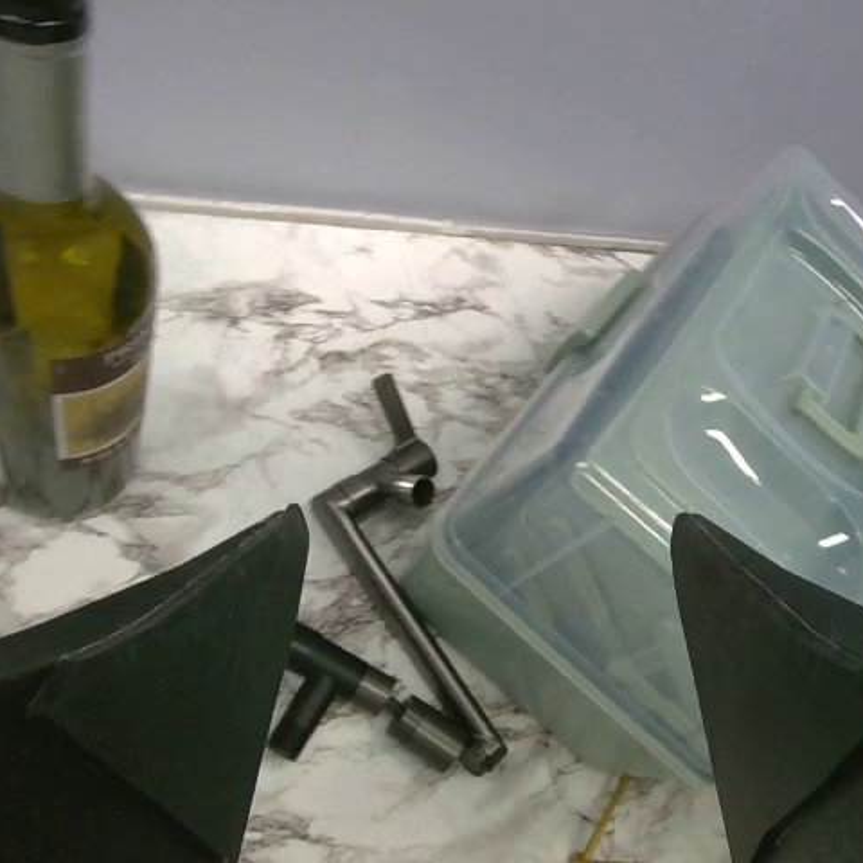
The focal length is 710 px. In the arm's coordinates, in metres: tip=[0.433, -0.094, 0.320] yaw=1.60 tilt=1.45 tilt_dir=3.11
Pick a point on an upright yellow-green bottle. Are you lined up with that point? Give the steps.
Upright yellow-green bottle: pixel (47, 324)
Where the gripper would land if lowered straight down: (252, 742)
Error right in the image ~ -0.118 m
Error up in the image ~ 0.099 m
Image right, in the arm's axes = (cos(yaw), sin(yaw)) = (cos(1.60), sin(1.60)) = (-0.029, 1.000)
Image up, in the arm's axes = (-sin(yaw), cos(yaw)) = (-1.000, -0.029)
Move = error right * image right + error up * image up = -0.118 * (-0.029, 1.000) + 0.099 * (-1.000, -0.029) = (-0.096, -0.121) m
Target = tip + move = (0.433, -0.094) + (-0.096, -0.121) = (0.337, -0.215) m
Length of the move = sqrt((-0.096)**2 + (-0.121)**2) = 0.154 m
Lined up (within 0.02 m)? 0.154 >= 0.02, so no
